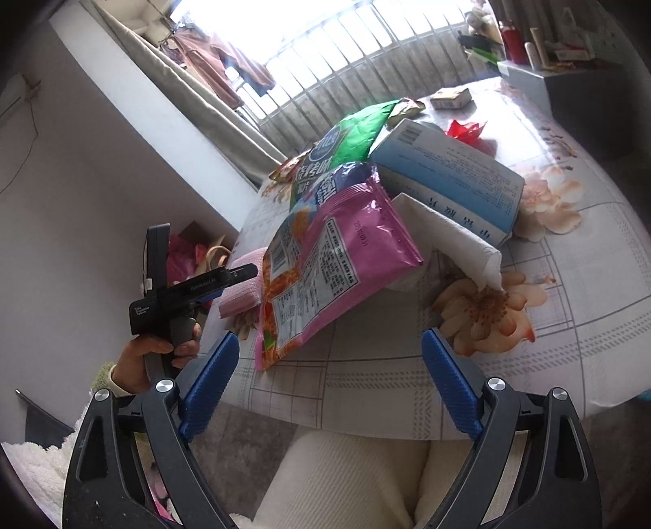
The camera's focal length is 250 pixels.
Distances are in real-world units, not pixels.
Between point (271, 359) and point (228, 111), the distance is one hundred fifty-one centimetres.
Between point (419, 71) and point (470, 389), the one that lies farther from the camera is point (419, 71).
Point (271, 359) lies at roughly twenty-two centimetres from the camera.
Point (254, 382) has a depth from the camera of twenty-four centimetres.
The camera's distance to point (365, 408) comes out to seventeen centimetres.
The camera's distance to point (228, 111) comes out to one hundred nineteen centimetres.
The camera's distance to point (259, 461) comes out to sixty-seven centimetres.
